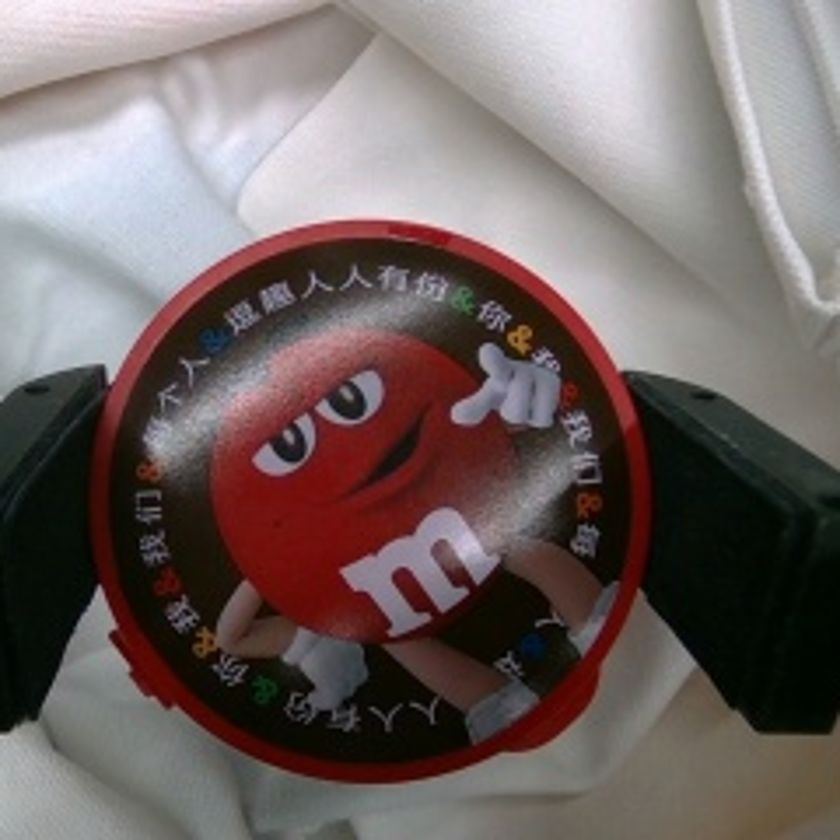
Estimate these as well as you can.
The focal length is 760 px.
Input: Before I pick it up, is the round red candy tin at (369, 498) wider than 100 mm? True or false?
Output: false
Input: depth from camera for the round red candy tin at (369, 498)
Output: 76 mm
